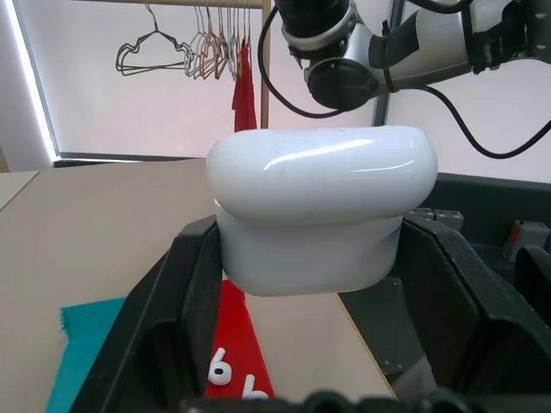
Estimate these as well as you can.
distance camera the surface at (267, 185)
No need to be exact. Spell it out. three inches
In this image, is the surface at (389, 141) over 1 inch away from the camera? yes
Point to the case. (319, 206)
